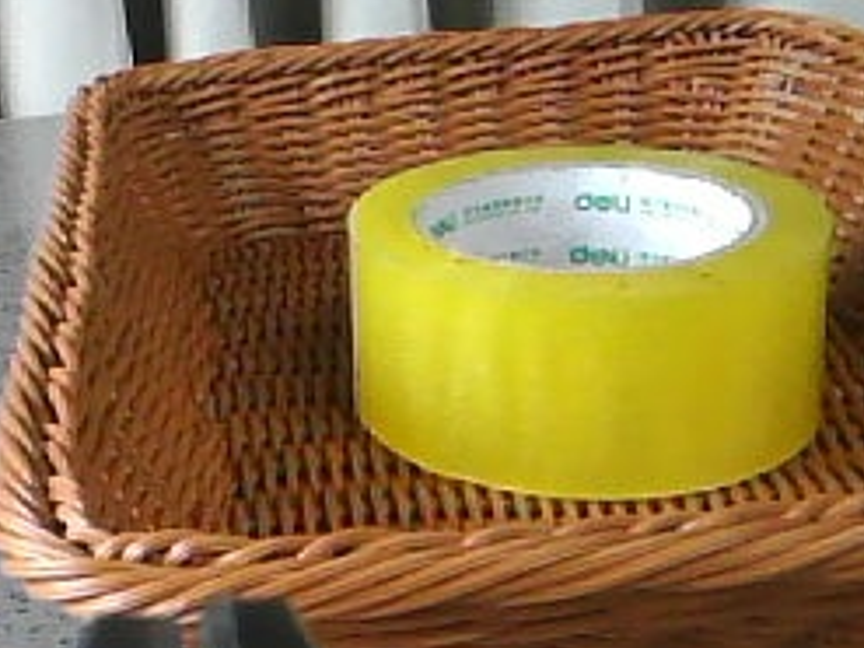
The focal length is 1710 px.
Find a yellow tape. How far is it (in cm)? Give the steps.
Position in the image: (582, 320)
Edge pixels: (355, 320), (820, 320)
Size in pixels = 820 − 355 = 465 px
Physical size ≈ 10.5 cm
Distance from the camera = focal length × physical size / size in pixels = 1710 × 10.5 / 465 = 38.6 cm
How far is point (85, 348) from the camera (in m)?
0.362
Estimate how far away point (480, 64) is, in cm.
55.2
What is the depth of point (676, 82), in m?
0.554
